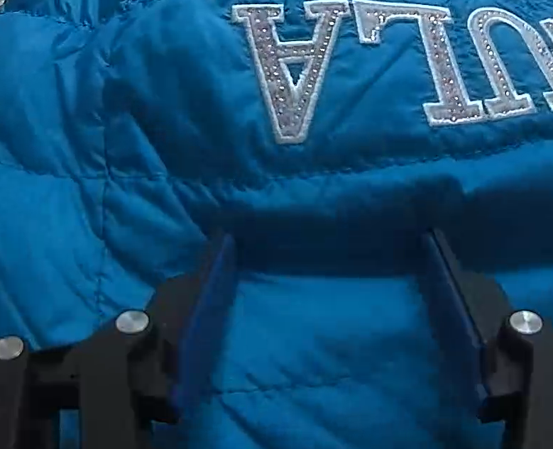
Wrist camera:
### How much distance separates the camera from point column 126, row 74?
The camera is 12.9 centimeters from point column 126, row 74.

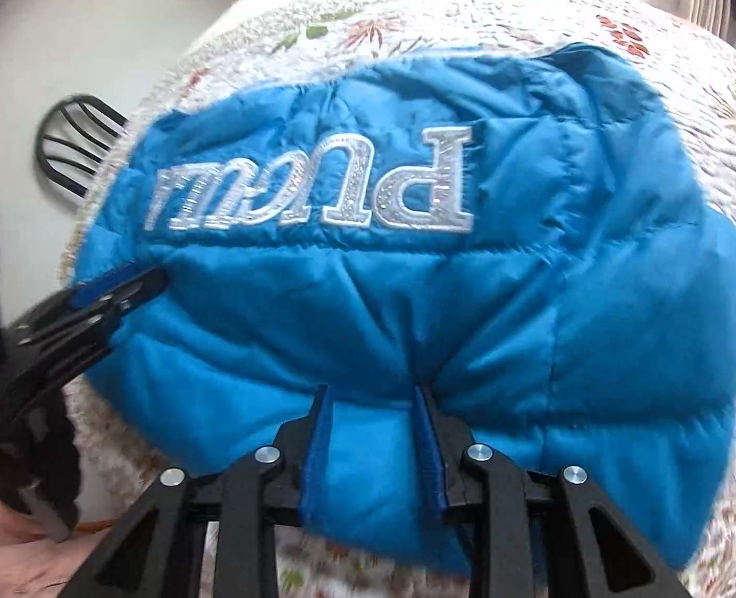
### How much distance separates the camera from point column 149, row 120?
The camera is 39.9 centimeters from point column 149, row 120.

